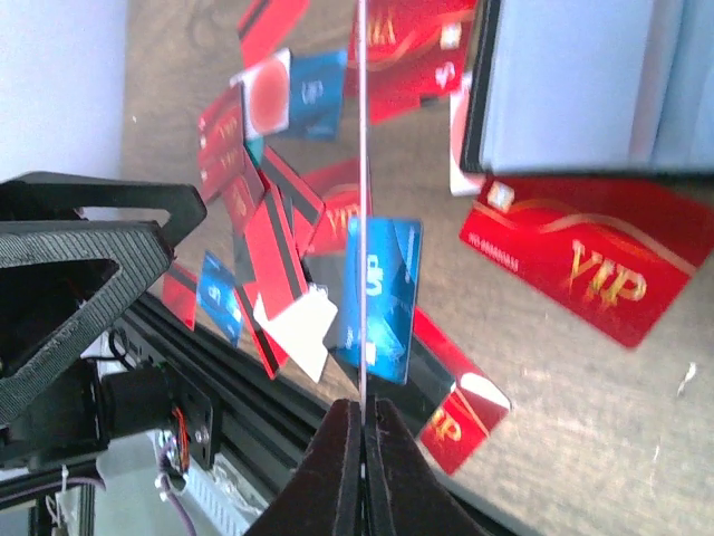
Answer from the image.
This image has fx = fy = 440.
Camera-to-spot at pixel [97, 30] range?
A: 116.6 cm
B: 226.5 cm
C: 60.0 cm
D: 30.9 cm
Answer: C
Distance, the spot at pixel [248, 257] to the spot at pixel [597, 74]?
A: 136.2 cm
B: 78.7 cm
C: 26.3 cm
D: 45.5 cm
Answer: C
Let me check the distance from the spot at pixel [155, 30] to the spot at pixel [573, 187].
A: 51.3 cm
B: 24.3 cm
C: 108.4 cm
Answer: A
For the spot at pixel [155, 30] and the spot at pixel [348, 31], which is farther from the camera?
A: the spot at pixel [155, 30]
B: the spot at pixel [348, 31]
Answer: A
